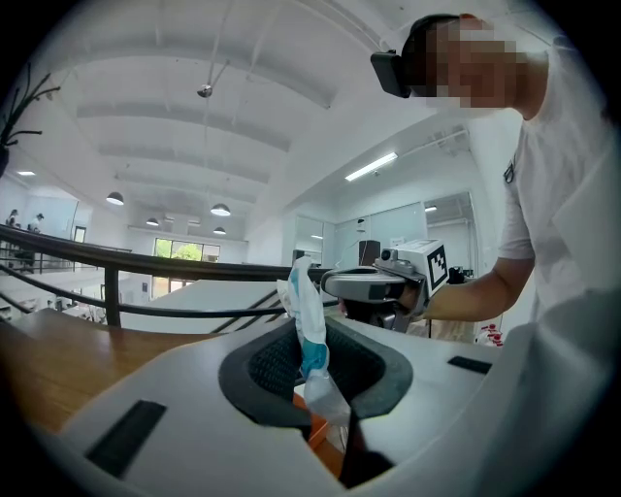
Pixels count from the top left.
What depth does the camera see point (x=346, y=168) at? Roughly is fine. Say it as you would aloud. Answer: One hundred eighty-six centimetres.
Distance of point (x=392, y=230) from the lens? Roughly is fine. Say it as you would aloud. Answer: Three hundred sixty-one centimetres.
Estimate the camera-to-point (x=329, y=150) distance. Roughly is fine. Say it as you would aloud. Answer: Two hundred eight centimetres.
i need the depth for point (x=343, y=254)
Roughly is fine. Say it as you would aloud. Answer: Four hundred ninety centimetres.
